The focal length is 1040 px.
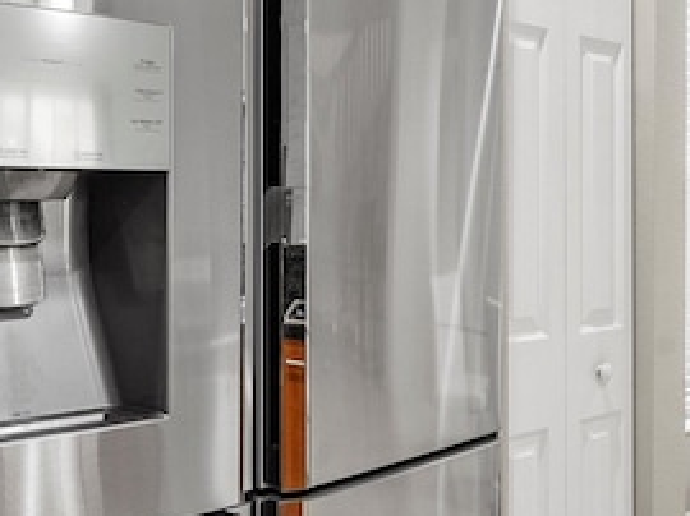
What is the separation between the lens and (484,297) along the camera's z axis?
1.55 metres

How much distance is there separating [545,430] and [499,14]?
85cm

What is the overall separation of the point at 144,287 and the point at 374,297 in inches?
12.2

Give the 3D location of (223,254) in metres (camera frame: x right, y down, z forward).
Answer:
(-0.13, -0.01, 1.22)

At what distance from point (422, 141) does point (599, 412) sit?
0.93 m

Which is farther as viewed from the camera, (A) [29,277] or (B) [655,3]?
(B) [655,3]

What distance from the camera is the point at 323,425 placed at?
131 centimetres

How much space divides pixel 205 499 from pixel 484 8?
2.62ft

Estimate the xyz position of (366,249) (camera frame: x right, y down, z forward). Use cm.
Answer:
(3, -1, 136)

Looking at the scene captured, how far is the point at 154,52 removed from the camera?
1.16m

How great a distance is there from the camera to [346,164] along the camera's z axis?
133cm

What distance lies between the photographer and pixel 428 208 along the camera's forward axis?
1.45 meters

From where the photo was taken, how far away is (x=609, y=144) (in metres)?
2.11

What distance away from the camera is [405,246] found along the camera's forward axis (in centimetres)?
141

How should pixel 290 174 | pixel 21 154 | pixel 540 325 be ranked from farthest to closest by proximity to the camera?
pixel 540 325, pixel 290 174, pixel 21 154

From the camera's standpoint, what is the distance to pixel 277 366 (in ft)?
4.22

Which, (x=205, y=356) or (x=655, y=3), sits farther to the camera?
(x=655, y=3)

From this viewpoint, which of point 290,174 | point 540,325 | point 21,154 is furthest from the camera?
point 540,325

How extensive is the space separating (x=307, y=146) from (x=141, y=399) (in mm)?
346

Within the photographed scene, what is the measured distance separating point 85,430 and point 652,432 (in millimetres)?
1397

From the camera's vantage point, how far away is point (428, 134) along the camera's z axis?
1442mm

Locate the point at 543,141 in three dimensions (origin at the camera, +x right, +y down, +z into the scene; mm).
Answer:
(381, -224, 1971)

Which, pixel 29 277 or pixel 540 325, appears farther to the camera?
pixel 540 325
